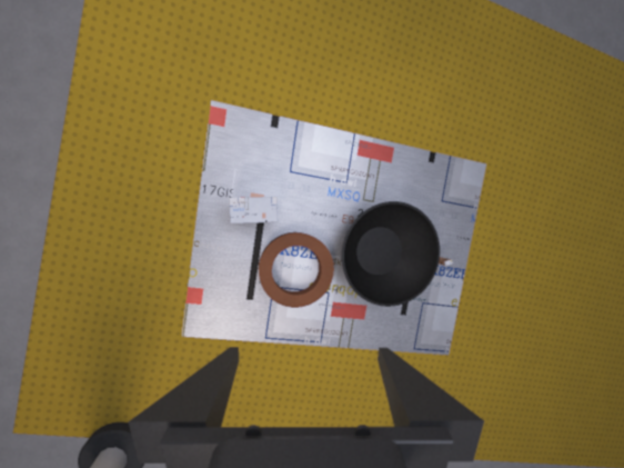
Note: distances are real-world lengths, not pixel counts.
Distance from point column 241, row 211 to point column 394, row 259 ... 27 cm
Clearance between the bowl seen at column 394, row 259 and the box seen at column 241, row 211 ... 10 cm
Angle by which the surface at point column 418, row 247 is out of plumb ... 41°
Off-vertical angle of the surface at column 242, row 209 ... 90°
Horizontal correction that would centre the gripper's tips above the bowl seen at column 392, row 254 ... 18 cm
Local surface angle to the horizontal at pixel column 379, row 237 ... 0°
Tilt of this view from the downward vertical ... 11°
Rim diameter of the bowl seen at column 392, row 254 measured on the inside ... 15 cm
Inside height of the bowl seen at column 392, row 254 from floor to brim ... 5 cm
